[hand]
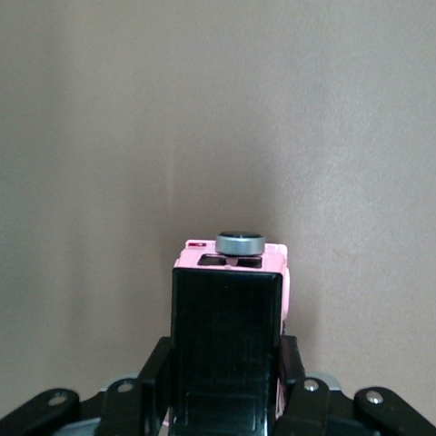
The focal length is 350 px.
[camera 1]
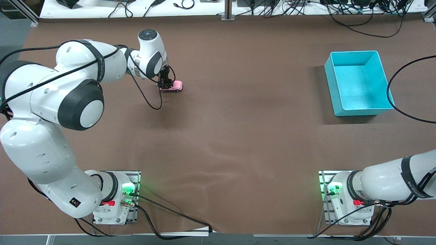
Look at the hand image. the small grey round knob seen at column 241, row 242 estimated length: 2 centimetres
